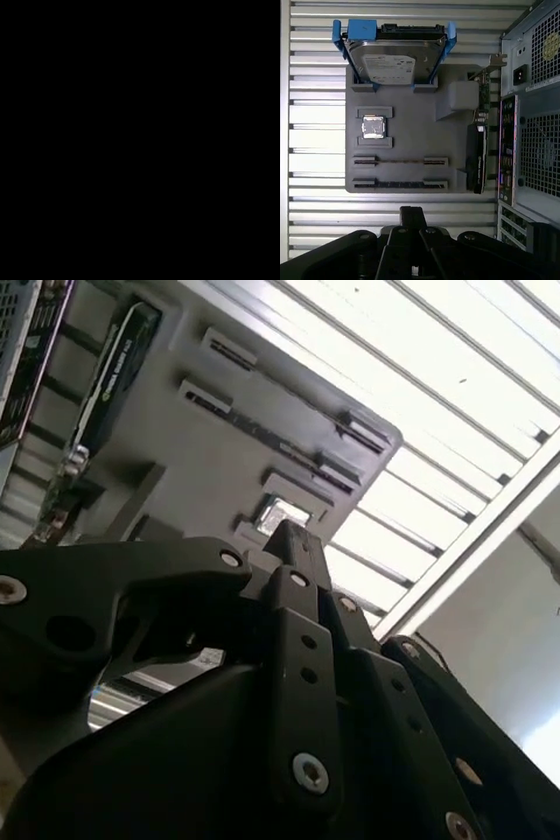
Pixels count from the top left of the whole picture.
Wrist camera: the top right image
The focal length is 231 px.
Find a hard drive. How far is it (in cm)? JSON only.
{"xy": [395, 58], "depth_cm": 25.3}
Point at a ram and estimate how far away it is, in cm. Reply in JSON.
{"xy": [400, 184], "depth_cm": 36.3}
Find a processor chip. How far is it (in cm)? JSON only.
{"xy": [373, 127], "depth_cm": 35.2}
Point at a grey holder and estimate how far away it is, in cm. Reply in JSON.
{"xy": [413, 137], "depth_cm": 36.4}
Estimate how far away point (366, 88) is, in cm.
33.8
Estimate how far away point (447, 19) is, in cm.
37.1
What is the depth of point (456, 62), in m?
0.371
